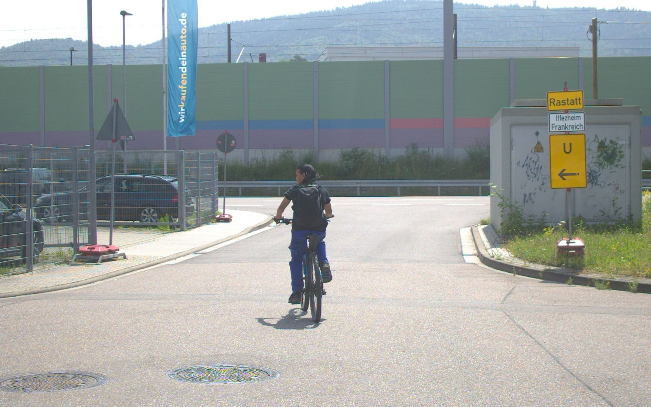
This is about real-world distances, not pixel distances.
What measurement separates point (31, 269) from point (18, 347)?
9354 millimetres

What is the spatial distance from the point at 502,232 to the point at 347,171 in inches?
1268

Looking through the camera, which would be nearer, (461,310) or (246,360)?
(246,360)

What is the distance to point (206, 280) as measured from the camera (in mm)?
17271

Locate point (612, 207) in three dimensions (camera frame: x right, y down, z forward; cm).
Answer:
(627, 17, 2523)

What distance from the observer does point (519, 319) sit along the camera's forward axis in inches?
494

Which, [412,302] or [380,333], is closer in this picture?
[380,333]

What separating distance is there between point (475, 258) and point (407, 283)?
5.83m

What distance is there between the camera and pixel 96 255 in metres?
21.3

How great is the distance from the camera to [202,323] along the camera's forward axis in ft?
38.9

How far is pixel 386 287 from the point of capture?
16057mm

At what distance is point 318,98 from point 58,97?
1435cm

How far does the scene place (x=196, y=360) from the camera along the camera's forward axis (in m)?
9.40

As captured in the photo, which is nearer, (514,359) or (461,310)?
(514,359)

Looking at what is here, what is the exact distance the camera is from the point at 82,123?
63133 millimetres

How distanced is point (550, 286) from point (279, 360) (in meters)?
8.14

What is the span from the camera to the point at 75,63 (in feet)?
207

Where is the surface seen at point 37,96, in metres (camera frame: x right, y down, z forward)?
(-15.61, -5.58, 63.43)

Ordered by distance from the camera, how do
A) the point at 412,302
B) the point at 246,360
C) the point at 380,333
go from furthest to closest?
the point at 412,302 → the point at 380,333 → the point at 246,360

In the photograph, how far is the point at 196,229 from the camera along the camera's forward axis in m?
30.1

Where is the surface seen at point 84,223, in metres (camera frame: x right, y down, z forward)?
(-4.45, 0.45, 21.62)

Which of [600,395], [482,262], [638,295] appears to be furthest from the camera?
[482,262]

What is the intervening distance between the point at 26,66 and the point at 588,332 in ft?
183
